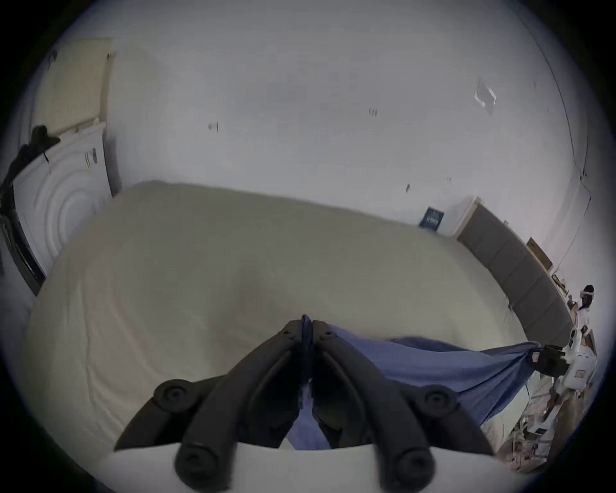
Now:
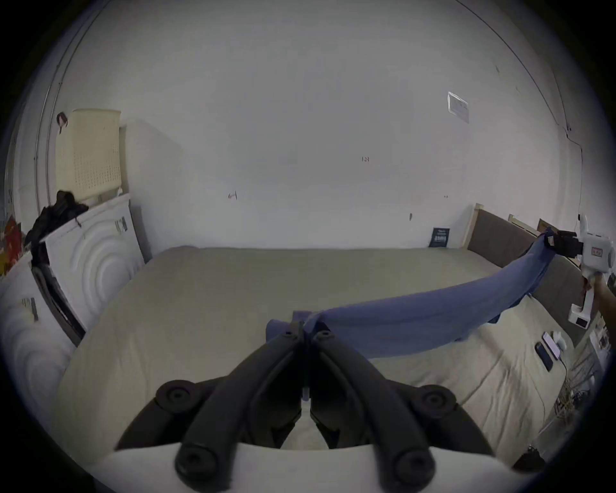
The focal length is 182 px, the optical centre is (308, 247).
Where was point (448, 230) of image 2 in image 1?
[442, 214]
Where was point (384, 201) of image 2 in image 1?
[383, 164]
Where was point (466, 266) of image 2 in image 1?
[453, 256]
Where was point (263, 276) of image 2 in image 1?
[230, 219]
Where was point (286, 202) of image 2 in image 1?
[272, 140]
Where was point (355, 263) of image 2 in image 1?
[337, 223]
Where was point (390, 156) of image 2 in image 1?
[402, 119]
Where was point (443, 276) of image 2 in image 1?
[429, 260]
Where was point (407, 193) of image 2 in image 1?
[410, 163]
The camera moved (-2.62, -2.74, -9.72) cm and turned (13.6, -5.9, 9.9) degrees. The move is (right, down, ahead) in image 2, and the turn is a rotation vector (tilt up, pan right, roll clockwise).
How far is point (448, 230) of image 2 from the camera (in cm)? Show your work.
Same point in image 1: (442, 214)
Lens distortion: too large to triangulate
Estimated depth ~ 102.9 cm
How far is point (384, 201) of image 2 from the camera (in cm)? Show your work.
Same point in image 1: (383, 164)
Lens distortion: too large to triangulate
Estimated depth ~ 90.2 cm
